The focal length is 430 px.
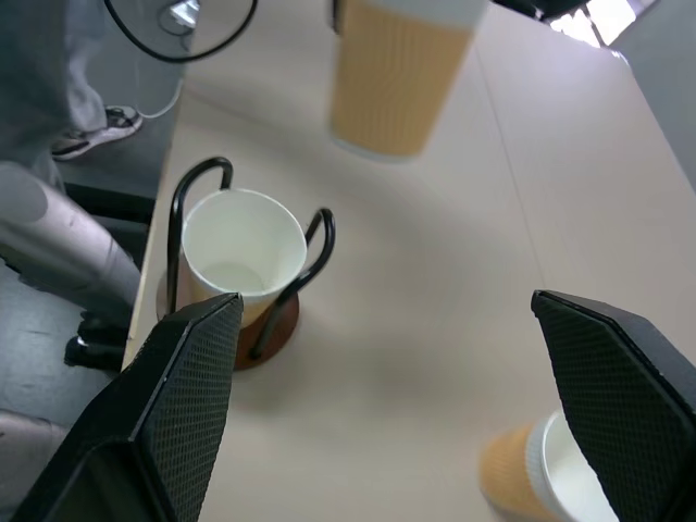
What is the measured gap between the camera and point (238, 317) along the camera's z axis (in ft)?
0.33

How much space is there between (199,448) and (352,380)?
27.2cm

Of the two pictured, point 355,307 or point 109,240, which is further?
point 109,240

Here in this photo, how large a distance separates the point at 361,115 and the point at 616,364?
0.543ft

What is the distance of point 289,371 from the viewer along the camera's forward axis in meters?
0.32

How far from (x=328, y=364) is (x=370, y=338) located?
44 mm

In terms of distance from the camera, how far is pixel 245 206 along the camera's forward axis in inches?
10.31

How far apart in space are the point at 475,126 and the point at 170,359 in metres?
0.55

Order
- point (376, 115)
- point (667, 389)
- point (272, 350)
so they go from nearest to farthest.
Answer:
point (667, 389)
point (376, 115)
point (272, 350)

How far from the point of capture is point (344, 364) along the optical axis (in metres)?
0.34

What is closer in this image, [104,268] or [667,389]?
[667,389]

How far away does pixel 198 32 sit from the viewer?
44.0cm

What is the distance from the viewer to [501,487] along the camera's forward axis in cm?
31.0

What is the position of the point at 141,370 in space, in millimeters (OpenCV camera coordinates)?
(-31, 17, 66)

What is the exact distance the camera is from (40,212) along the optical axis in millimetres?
459

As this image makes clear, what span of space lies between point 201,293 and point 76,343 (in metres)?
0.92

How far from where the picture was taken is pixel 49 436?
43.3cm

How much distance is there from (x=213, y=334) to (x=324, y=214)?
18.0 cm

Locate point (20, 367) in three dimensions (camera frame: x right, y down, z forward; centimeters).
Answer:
(-71.6, 23.7, 94.6)

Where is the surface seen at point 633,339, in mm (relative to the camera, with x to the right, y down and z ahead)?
(49, 13, 71)

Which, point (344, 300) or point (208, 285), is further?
point (344, 300)

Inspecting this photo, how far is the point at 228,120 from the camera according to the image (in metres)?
0.41

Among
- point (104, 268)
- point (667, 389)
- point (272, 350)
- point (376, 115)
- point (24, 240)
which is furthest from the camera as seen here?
point (104, 268)
